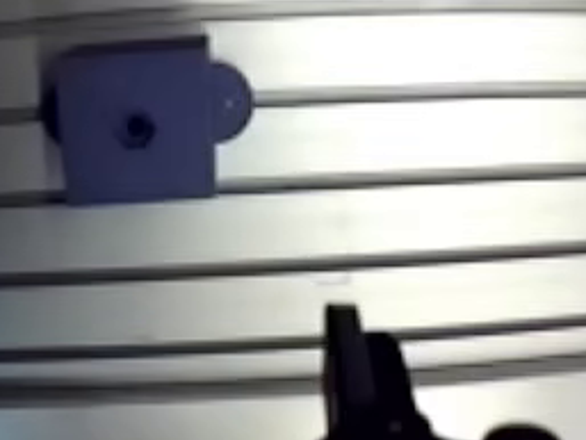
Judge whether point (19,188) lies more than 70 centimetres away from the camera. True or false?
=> False.
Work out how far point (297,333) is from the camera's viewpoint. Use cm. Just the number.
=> 53.0
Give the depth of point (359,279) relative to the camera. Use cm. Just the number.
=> 52.5
